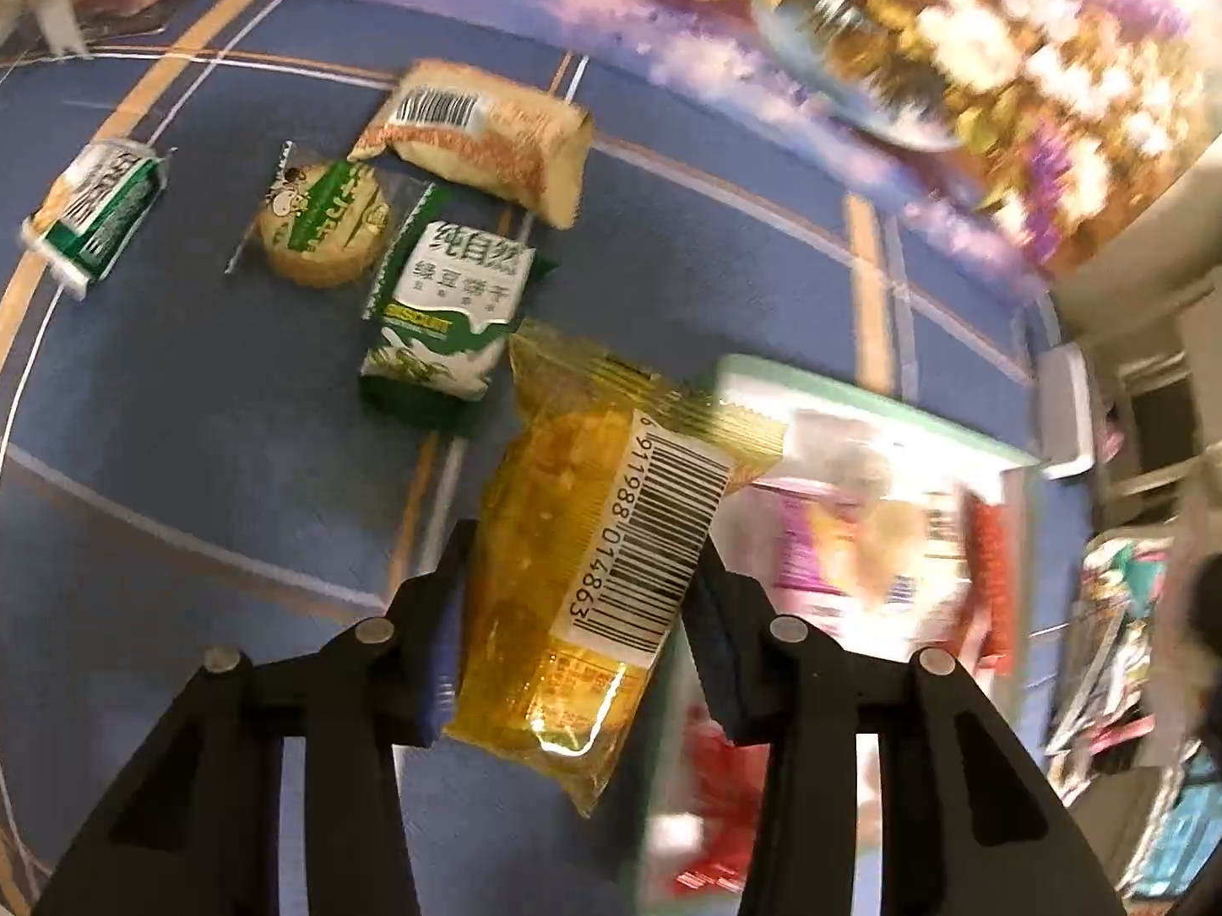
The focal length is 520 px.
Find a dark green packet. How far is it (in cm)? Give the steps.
Position in the image: (448, 290)
Edge pixels: (387, 412), (484, 231)
Apparent span = sqrt((484 - 387)^2 + (412 - 231)^2) = 205 px
True span: about 7.2 cm
Distance = focal length * true span / apparent span = 520 * 7.2 / 205 = 18.3 cm
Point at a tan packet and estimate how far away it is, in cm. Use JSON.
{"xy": [494, 134], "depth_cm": 18.1}
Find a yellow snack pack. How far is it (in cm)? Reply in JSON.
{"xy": [602, 500], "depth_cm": 9.9}
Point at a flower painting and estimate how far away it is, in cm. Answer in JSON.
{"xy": [888, 4], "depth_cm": 18.1}
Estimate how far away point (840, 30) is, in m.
0.20
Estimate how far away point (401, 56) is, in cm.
22.0
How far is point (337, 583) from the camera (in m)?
0.15
